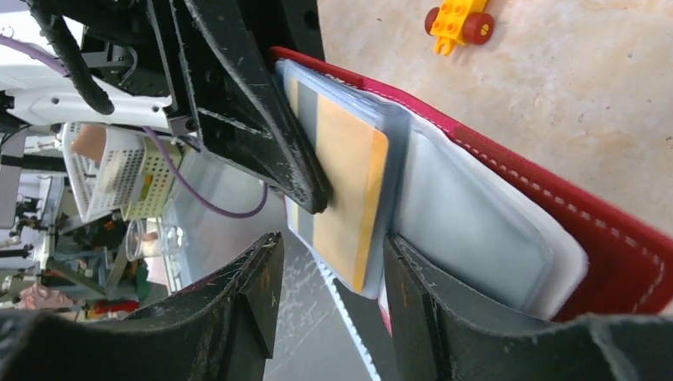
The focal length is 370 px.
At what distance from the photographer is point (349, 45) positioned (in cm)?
47.9

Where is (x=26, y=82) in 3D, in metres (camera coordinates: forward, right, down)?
(0.329, -0.276, -0.096)

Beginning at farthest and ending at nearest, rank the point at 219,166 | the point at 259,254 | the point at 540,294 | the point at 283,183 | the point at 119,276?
1. the point at 119,276
2. the point at 219,166
3. the point at 283,183
4. the point at 259,254
5. the point at 540,294

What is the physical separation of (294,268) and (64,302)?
3.318m

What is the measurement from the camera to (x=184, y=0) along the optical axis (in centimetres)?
14.5

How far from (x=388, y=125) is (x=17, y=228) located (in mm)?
3232

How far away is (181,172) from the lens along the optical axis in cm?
86.2

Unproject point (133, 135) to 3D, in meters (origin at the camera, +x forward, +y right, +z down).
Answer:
(0.795, -0.435, -0.119)

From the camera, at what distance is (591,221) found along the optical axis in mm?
89

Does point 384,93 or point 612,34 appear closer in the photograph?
point 384,93

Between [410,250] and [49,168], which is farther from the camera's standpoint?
[49,168]

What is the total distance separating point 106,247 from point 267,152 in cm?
368.8

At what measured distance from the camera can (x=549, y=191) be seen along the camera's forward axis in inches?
3.66

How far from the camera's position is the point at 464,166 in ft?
0.343

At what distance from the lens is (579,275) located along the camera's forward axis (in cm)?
8.6

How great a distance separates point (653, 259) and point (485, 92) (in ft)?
0.917

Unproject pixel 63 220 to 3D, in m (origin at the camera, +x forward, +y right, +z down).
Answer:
(2.722, -2.007, 0.223)

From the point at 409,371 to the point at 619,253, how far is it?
0.191 feet

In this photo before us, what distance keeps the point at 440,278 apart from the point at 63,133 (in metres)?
1.198

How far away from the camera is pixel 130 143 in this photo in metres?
0.798

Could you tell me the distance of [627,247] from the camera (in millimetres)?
85

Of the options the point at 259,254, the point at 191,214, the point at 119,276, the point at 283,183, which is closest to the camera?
the point at 259,254

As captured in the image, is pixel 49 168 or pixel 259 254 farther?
pixel 49 168
